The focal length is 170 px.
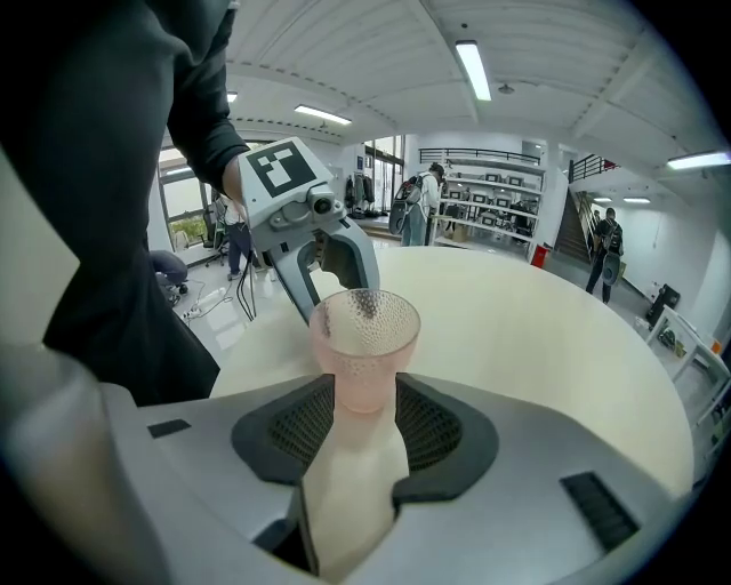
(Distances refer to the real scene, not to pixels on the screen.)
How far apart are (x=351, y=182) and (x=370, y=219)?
1.424 meters

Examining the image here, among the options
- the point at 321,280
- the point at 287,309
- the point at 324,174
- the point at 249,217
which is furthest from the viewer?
the point at 321,280

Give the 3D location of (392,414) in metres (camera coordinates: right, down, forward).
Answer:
(0.029, 0.122, 0.144)

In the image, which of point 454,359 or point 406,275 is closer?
point 454,359

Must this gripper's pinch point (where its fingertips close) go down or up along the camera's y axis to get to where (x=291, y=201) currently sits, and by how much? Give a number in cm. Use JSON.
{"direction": "up", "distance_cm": 13.9}

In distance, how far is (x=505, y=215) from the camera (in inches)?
104.45

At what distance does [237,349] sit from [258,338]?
1.37 inches

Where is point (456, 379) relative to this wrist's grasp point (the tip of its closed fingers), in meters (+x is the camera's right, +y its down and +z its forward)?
(0.119, 0.056, 0.069)

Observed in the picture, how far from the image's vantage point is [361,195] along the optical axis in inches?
216.68

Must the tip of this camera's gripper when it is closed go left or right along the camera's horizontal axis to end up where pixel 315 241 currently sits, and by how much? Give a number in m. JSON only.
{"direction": "left", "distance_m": 0.047}

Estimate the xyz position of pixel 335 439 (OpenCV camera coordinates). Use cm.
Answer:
(-2.4, 13.4, 12.3)

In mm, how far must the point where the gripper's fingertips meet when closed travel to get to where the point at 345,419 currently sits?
79

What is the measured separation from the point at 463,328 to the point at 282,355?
274mm

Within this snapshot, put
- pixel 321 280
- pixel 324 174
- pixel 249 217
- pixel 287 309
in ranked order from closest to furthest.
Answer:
pixel 249 217 → pixel 324 174 → pixel 287 309 → pixel 321 280

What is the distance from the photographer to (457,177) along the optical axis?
9.484 ft

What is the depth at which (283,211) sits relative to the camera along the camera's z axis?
153mm

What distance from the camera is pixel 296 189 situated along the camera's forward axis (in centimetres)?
14.7

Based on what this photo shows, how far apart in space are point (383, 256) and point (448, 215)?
371.7 centimetres

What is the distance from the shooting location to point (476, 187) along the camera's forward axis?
2.791 metres

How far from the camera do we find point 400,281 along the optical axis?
1.308ft

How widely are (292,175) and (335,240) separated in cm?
8.1

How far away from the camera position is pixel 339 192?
4943 millimetres

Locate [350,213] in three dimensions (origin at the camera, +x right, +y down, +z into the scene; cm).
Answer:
(-41.2, -258.6, 560.8)

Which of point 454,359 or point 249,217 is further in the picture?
point 454,359

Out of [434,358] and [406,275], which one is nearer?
[434,358]

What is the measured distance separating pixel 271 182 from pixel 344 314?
0.466 feet

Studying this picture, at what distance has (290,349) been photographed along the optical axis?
21.5 cm
